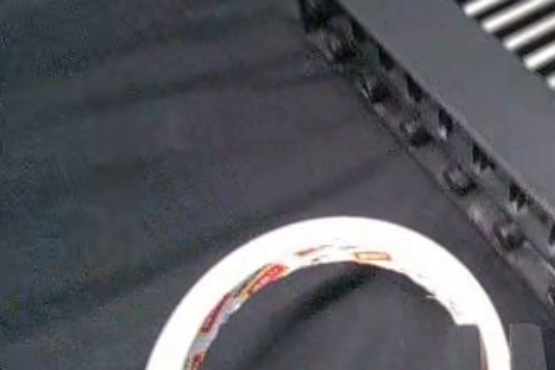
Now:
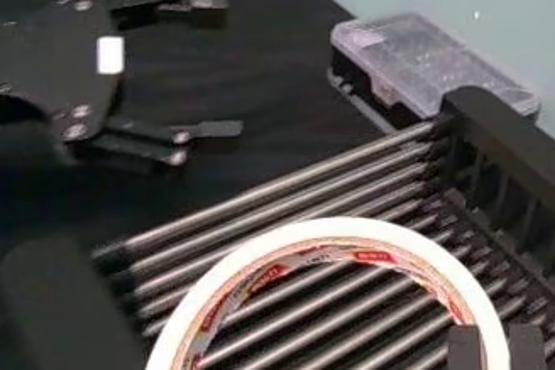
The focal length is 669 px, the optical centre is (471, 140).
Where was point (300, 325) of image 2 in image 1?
[514, 2]
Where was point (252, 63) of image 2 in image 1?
out of view
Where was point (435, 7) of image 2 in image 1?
out of view
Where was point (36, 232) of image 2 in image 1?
out of view
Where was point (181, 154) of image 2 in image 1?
out of view
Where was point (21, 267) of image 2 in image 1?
out of view
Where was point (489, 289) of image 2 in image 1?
out of view
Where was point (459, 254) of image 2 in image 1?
out of view
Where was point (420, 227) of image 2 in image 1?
out of view
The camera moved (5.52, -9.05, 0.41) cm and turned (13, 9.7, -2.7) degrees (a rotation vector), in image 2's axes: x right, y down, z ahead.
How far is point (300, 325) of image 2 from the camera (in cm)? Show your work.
In image 1: (514, 2)
Lens distortion: small
With the camera's turn undone = (514, 2) rotated by (-13, -9.7, 2.7) degrees = (403, 155)
Shift in y = 155 - 325 = -170 px
Pixels from centre = 155 - 140 = 15 px
Depth = (focal length · move down - pixels from centre · move ahead) / shift = (669 · (-9.05) - 15 · 0.41) / (-170) = (-6054.45 - 6.15) / (-170) = -6060.6 / (-170) = 35.7 cm
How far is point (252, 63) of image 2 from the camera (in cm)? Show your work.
In image 1: out of view, so can't triangulate
Estimated depth ≈ 56.6 cm
